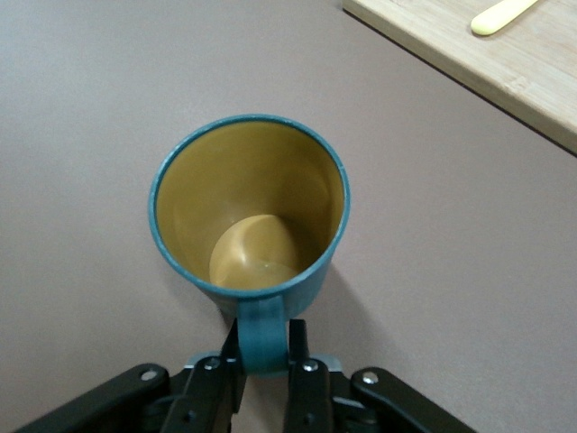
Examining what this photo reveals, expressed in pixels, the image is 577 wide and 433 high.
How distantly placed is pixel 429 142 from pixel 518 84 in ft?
0.258

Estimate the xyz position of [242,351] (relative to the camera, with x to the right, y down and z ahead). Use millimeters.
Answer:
(-17, 46, 124)

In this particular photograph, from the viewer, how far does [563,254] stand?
0.690 ft

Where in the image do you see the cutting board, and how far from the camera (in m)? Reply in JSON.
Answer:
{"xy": [505, 72], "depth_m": 0.263}

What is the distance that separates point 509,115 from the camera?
26.2 cm

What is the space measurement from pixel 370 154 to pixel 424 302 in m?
0.113

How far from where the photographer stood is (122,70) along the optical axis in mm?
340

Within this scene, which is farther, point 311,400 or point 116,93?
point 116,93

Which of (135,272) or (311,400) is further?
(135,272)

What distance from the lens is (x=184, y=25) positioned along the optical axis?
1.191ft

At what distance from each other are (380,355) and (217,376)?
0.379 feet

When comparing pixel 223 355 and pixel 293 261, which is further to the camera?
pixel 293 261

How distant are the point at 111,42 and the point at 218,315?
1.047ft

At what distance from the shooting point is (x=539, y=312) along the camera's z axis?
198 mm

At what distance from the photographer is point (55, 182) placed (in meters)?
0.284

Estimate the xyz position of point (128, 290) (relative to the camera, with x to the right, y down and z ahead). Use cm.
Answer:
(-10.9, 4.7, 23.3)

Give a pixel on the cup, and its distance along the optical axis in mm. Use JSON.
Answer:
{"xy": [248, 207], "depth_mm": 197}

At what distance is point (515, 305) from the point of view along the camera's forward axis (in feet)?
0.660

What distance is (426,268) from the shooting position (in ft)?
0.713
